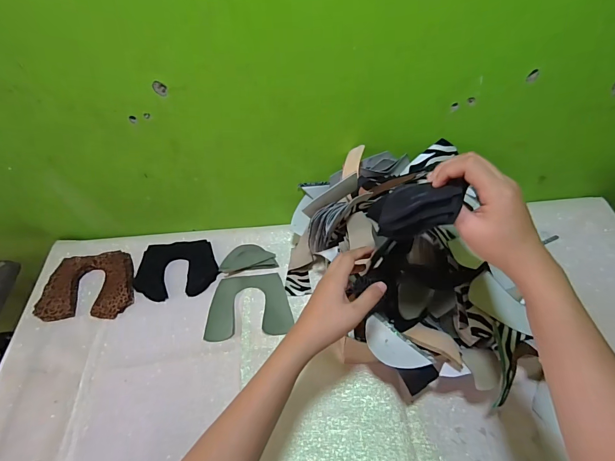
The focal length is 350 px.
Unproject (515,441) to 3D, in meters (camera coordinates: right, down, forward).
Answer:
(0.302, 0.307, 0.515)

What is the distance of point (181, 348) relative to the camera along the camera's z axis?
635 millimetres

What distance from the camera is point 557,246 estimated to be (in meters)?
0.692

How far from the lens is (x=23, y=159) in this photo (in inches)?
23.60

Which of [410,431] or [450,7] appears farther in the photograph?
[410,431]

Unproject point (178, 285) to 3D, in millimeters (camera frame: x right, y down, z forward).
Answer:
(-254, 108, 698)

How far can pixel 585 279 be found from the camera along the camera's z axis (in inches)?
25.97

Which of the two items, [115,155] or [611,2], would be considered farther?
[115,155]

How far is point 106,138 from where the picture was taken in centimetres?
57.4

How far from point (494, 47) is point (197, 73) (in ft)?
1.394

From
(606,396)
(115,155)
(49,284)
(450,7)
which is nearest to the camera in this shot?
(606,396)

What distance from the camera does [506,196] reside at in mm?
293

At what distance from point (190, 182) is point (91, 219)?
0.234 metres

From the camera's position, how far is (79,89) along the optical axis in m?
0.512

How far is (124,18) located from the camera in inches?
17.63

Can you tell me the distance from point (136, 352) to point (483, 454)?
58.1 cm

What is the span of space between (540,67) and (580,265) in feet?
1.251

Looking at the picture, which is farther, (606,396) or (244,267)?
(244,267)

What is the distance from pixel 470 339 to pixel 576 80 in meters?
0.429

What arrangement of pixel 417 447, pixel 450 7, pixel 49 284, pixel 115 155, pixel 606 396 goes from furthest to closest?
pixel 49 284 → pixel 115 155 → pixel 417 447 → pixel 450 7 → pixel 606 396

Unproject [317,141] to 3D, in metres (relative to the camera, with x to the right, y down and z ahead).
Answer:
(0.017, -0.156, 0.622)

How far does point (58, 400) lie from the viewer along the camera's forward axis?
0.589m

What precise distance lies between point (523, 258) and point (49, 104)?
643 mm
